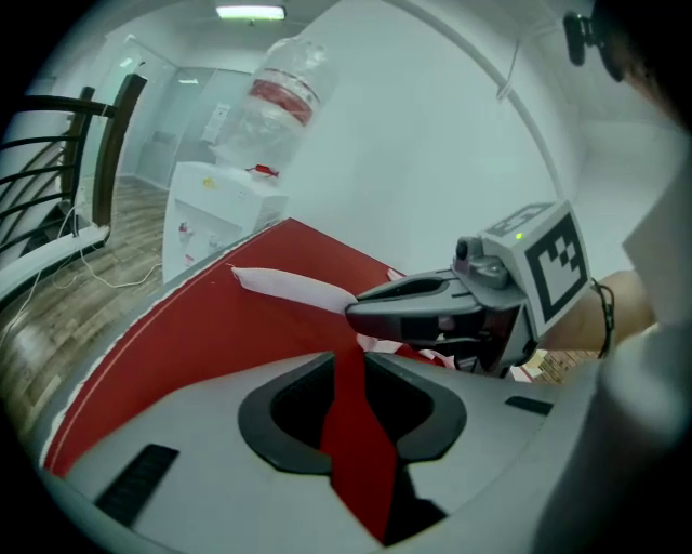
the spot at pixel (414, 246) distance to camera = 77.7 cm
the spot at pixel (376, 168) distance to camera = 59.9 cm
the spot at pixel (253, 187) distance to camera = 33.9 cm
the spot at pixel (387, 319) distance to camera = 11.2 cm
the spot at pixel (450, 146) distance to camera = 58.3 cm
